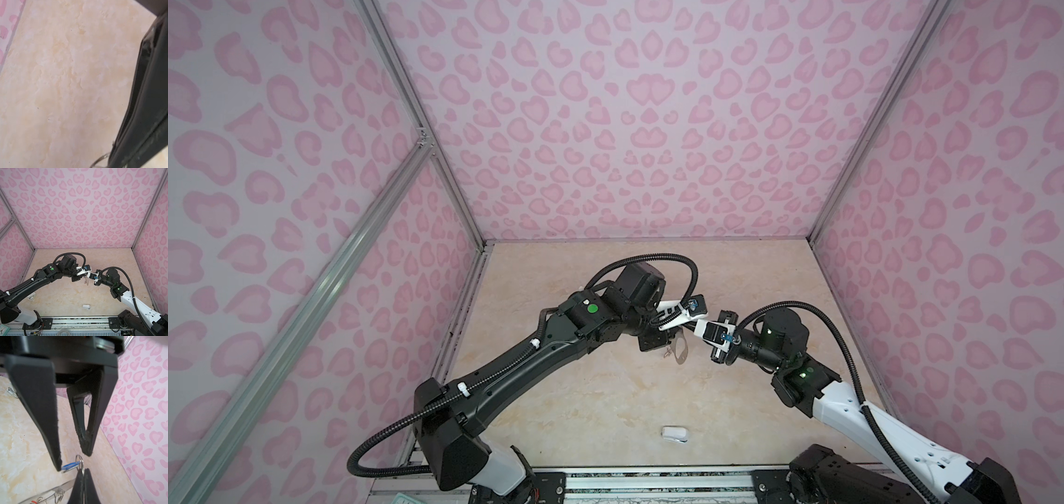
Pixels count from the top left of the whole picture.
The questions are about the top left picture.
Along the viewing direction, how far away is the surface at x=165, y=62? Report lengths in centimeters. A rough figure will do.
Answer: 7 cm
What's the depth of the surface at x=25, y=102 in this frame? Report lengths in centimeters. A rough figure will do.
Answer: 52 cm
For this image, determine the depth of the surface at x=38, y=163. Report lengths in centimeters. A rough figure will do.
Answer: 44 cm
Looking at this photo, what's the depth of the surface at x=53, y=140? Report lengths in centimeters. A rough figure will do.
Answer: 44 cm
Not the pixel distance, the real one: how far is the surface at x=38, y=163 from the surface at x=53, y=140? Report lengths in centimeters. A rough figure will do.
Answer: 5 cm
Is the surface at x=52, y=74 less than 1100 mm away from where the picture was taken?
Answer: Yes
